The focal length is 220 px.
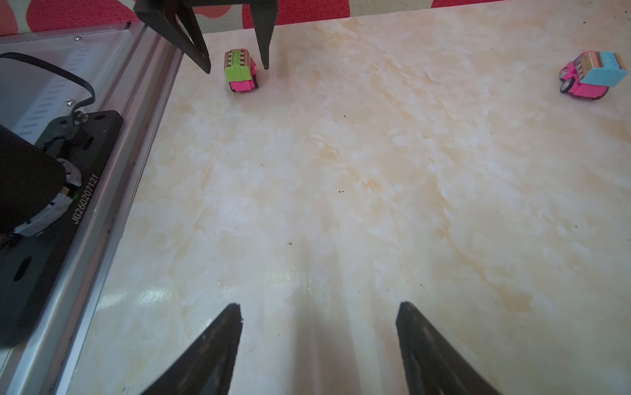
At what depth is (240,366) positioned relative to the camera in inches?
5.05

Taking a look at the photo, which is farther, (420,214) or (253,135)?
(253,135)

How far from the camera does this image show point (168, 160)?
20.8 cm

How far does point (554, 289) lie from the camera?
0.464 feet

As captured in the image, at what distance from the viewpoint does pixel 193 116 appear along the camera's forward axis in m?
0.24

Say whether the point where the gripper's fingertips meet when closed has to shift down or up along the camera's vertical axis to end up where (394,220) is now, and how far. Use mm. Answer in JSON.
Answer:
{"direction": "up", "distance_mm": 27}

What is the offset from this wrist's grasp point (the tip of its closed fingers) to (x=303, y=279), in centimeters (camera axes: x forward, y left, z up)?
(5.7, 0.9, -0.8)

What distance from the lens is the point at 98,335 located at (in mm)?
139

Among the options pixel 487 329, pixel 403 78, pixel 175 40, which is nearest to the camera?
pixel 487 329

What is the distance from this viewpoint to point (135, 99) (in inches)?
10.28

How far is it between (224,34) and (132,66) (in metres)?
0.13

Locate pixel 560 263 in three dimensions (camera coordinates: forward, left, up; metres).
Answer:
(0.149, -0.164, -0.048)

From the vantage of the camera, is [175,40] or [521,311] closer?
[521,311]

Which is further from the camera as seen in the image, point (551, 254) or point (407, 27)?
point (407, 27)

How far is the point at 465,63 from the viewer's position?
0.27 metres

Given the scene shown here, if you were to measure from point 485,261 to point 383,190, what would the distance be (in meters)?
0.08

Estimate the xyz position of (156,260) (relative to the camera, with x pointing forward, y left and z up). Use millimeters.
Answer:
(161, 119, -50)

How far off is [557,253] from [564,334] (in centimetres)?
4.9

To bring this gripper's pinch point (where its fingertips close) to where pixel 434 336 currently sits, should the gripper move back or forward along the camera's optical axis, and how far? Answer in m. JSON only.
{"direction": "back", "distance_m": 0.021}

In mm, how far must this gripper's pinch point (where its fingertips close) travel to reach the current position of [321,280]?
57

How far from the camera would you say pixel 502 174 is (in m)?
0.19

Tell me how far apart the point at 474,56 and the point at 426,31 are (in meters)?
0.07

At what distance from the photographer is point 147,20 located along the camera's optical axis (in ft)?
0.55

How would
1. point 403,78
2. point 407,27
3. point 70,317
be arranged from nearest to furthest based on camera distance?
point 70,317
point 403,78
point 407,27

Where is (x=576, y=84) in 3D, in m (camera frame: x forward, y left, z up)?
(0.218, -0.256, 0.096)

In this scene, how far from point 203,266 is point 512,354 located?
0.20 metres

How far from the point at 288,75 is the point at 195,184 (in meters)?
0.16
